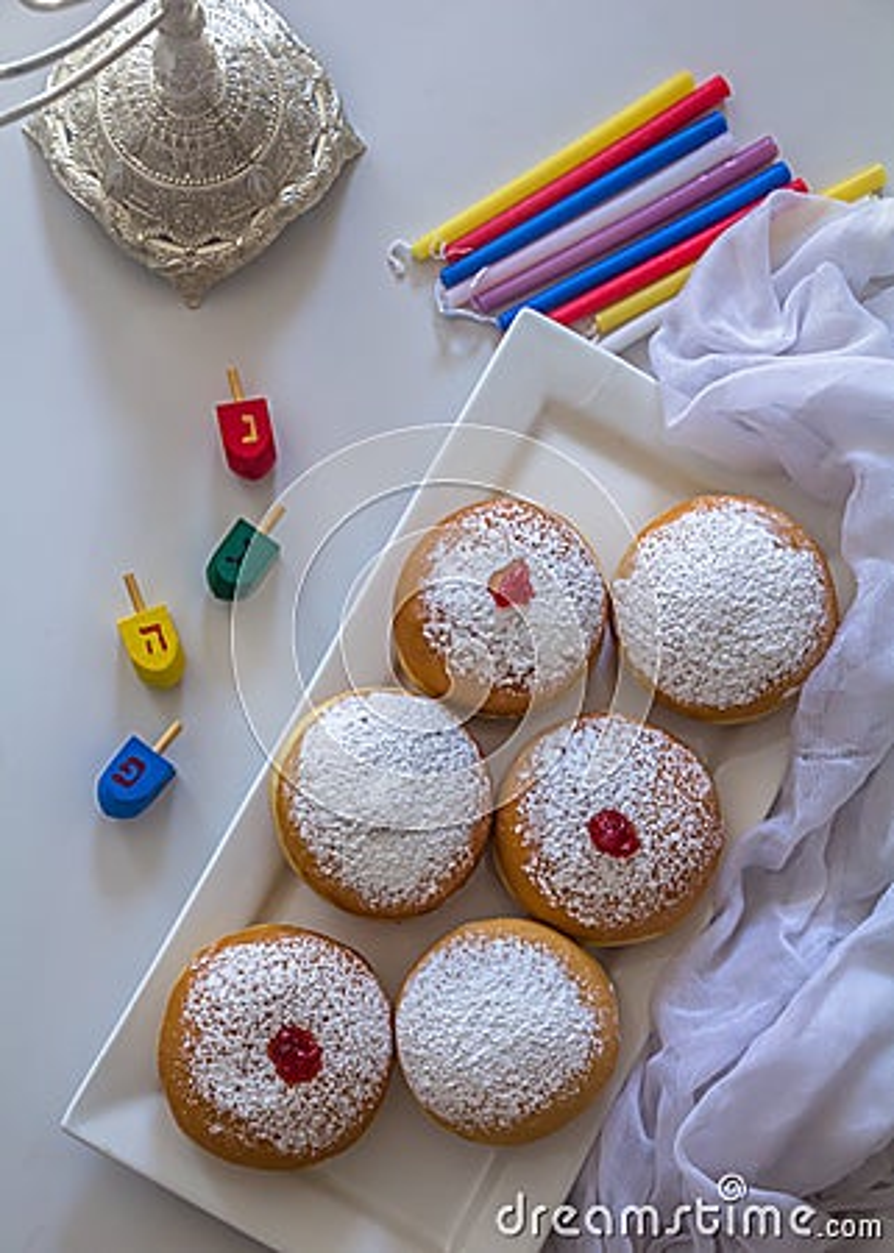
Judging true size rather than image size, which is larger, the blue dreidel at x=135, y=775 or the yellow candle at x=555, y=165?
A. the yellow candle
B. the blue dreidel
A
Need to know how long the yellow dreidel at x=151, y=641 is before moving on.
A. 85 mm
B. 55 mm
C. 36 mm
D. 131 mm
C
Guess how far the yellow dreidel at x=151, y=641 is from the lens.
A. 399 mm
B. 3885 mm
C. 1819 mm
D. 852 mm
D
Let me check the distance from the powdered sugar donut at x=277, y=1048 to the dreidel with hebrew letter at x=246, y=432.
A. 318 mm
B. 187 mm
B
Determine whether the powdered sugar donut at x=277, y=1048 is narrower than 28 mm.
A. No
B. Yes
A
